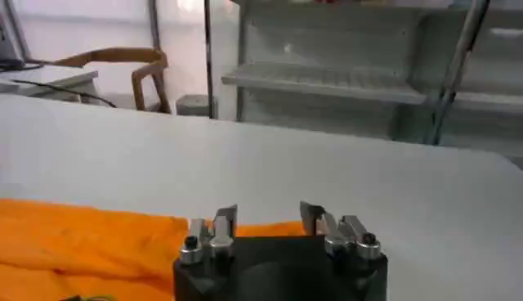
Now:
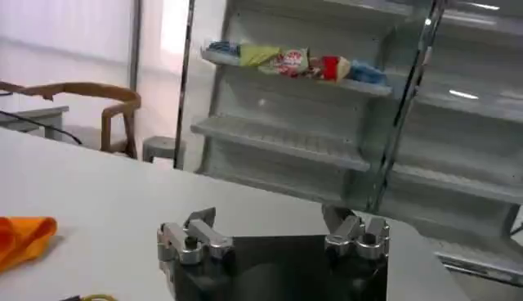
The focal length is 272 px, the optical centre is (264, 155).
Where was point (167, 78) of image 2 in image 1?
[190, 32]
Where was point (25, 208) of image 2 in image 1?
[67, 173]
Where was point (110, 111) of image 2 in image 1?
[139, 74]
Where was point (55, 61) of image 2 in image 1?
[79, 31]
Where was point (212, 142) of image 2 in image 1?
[244, 93]
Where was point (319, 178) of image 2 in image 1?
[363, 119]
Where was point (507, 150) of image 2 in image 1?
out of view
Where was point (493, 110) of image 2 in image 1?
out of view
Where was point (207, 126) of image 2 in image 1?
[239, 75]
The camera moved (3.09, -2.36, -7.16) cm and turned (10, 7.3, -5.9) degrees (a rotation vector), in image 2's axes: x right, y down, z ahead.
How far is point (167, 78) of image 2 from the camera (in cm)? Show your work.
In image 1: (190, 32)
Lens distortion: small
Corrected for the turn = (190, 32) rotated by (-10, -7.3, 5.9) degrees = (168, 74)
Shift in y = 74 − 78 = -4 px, too small to triangulate
Depth by eye ≈ 193.6 cm
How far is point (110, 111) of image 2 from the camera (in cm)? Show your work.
In image 1: (139, 74)
Lens distortion: small
Corrected for the turn = (139, 74) rotated by (-10, -7.3, 5.9) degrees = (108, 106)
Shift in y = 106 − 111 = -5 px, too small to triangulate
Depth by eye ≈ 145.5 cm
